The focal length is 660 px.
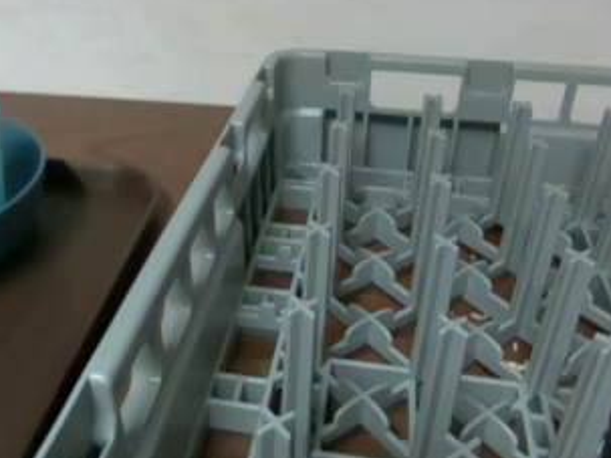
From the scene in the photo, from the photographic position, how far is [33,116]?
58.3 centimetres

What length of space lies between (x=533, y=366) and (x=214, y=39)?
406 mm

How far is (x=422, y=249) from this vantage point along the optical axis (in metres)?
0.367

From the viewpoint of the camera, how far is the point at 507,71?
0.451 metres

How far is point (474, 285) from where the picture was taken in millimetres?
380

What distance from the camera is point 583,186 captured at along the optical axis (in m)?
0.436

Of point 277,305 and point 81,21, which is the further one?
point 81,21

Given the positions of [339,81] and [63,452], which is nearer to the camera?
[63,452]

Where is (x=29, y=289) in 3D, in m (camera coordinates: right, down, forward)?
(-0.161, 0.035, 0.373)

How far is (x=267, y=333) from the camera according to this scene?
0.350 m

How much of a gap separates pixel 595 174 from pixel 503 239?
0.080 metres

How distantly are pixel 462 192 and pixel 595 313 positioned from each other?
0.450ft

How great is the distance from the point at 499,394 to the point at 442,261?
70mm

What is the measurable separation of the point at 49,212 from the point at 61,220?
0.014 meters

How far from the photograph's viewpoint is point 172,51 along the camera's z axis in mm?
592

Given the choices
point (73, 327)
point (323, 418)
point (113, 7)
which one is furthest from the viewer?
point (113, 7)

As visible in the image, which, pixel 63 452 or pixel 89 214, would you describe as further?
pixel 89 214

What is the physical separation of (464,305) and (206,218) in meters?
0.168

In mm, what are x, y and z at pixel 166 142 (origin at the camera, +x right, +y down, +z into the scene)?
(-117, -73, 543)

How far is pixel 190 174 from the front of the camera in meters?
0.500

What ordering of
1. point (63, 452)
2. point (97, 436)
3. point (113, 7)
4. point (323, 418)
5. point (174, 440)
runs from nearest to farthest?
point (63, 452)
point (97, 436)
point (174, 440)
point (323, 418)
point (113, 7)

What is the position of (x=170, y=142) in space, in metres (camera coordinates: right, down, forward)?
(-0.114, -0.073, 0.543)

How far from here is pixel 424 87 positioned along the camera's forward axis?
0.502 meters
